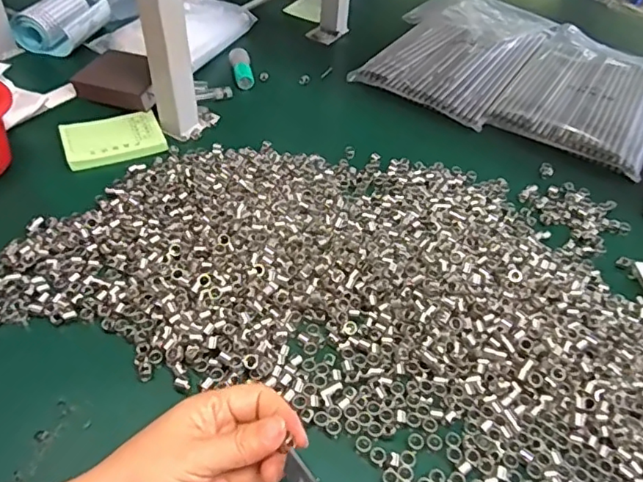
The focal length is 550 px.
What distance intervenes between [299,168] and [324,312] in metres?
0.180

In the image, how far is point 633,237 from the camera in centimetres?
53.5

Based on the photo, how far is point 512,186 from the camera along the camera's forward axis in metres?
0.571

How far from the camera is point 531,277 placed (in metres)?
0.453

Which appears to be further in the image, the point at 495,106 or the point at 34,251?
the point at 495,106

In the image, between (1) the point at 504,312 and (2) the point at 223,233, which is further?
(2) the point at 223,233

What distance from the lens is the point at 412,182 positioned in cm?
56.2

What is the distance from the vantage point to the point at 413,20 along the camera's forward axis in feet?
2.847

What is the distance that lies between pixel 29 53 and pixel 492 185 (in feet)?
2.004

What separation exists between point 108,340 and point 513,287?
31.9cm

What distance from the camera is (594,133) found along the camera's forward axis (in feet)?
2.094

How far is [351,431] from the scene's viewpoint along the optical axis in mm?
368

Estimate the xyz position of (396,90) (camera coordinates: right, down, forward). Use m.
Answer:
(0.096, -0.193, 0.694)

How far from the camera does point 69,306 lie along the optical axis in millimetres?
429

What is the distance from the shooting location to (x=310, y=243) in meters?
0.465

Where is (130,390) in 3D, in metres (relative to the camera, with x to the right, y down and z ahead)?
(-0.132, 0.104, 0.387)

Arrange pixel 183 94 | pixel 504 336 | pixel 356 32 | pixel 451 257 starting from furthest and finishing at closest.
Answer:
1. pixel 356 32
2. pixel 183 94
3. pixel 451 257
4. pixel 504 336

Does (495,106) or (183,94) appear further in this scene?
(495,106)

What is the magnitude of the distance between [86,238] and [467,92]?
0.477 metres

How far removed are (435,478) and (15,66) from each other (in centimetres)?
66.8

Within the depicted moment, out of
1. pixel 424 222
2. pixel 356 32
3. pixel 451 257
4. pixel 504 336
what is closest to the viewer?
pixel 504 336

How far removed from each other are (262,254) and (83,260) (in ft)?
0.488

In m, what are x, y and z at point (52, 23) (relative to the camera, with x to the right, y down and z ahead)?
(-0.344, -0.280, 0.711)
